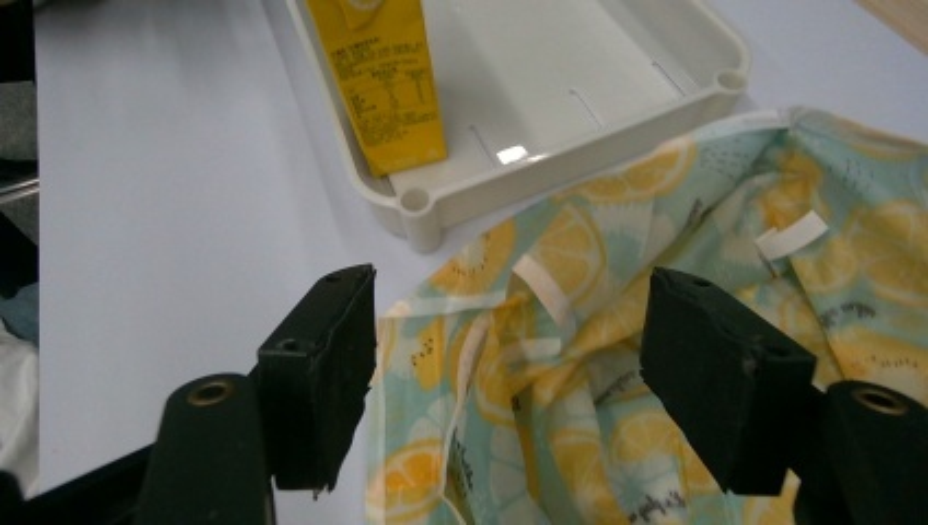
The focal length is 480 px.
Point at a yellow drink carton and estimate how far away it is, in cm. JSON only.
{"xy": [373, 29], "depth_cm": 18.2}
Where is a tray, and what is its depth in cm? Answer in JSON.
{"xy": [578, 79], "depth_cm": 27.6}
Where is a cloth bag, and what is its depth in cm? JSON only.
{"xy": [526, 434], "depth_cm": 15.0}
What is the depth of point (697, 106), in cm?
22.4
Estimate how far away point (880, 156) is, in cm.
16.8
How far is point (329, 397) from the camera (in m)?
0.073
